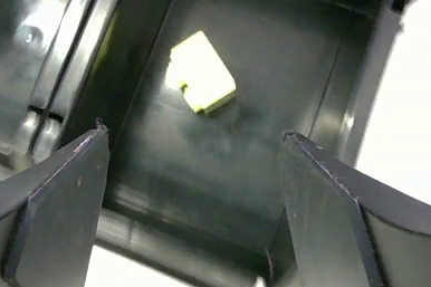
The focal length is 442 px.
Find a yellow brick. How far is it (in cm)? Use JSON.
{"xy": [201, 74], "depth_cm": 21.5}
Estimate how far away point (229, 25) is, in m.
0.253
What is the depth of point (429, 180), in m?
0.232
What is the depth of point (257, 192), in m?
0.236
